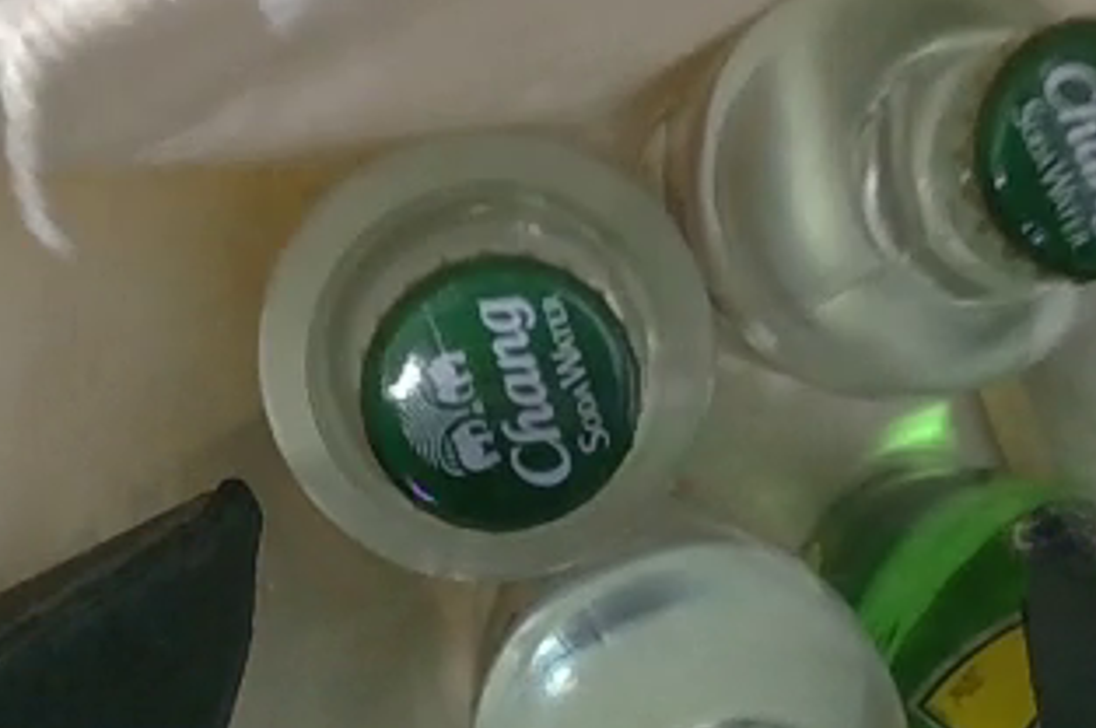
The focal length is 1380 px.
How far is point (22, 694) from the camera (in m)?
0.10
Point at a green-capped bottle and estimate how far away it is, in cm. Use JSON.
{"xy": [488, 351], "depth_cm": 13.0}
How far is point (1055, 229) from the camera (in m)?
0.14
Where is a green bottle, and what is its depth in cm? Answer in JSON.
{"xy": [922, 544], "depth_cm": 25.1}
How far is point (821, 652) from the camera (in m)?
0.19
